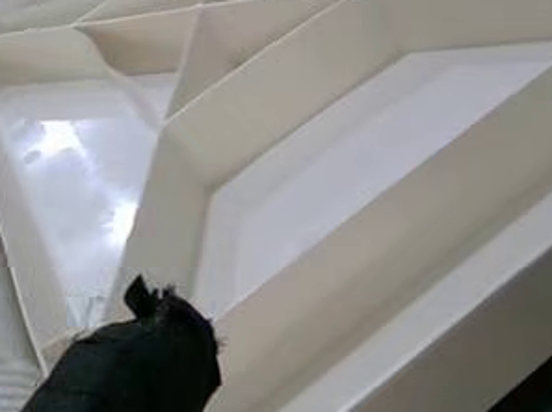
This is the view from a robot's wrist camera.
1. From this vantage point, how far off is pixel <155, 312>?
10.2 centimetres
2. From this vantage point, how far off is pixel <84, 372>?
8.2 centimetres
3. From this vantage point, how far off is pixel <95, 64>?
41.7 centimetres
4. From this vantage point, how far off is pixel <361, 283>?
19.3 centimetres
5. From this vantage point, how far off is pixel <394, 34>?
30.2 centimetres
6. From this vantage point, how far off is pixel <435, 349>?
15.9 centimetres
